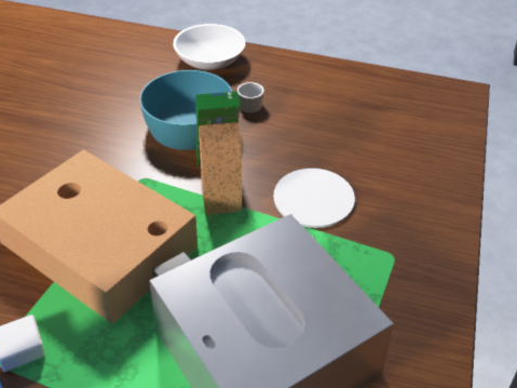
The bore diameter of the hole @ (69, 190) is 2.5 centimeters.
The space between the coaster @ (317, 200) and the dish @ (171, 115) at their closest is 10.8 centimeters.
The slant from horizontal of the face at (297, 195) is 0 degrees.
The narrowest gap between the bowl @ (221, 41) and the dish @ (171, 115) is 4.9 centimeters.
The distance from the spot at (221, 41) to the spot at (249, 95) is 14.3 centimeters.
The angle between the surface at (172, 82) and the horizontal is 84 degrees.
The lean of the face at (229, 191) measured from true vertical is 0 degrees.
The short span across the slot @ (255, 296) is 5.0 centimeters.
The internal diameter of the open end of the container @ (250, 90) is 3.3 centimeters.
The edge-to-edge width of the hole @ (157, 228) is 2.1 centimeters.
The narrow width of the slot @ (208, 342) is 0.8 centimeters.
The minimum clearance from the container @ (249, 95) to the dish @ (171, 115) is 1.8 centimeters.
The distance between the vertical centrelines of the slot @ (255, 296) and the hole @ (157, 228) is 15.0 centimeters.
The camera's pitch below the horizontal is 44 degrees.
